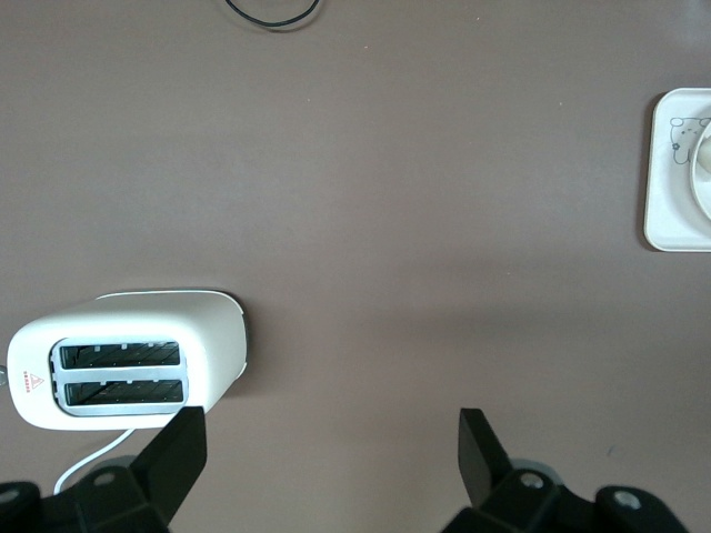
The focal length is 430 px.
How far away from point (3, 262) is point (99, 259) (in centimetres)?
13.4

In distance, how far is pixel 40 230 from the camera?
59.5cm

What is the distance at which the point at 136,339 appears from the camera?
447mm

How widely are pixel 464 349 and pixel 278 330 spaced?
0.881ft

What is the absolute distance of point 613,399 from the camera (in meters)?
0.628

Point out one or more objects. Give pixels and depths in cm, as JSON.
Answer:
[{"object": "white two-slot toaster", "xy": [122, 362], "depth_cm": 47.3}]

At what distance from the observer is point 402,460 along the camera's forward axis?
63.4cm

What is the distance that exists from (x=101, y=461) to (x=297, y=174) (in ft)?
1.661

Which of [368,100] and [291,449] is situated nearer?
[368,100]

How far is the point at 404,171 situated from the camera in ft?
1.947

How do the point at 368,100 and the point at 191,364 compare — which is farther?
the point at 368,100

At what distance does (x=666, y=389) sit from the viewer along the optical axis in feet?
2.061

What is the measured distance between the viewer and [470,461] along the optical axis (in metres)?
0.136

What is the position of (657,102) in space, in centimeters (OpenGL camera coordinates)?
(41.1, 23.3, -58.8)

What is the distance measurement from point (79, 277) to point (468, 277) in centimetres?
54.8

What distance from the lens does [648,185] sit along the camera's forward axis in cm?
59.6

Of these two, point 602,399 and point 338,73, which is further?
point 602,399

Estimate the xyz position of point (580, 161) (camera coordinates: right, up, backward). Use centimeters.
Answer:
(30.8, 15.3, -59.5)
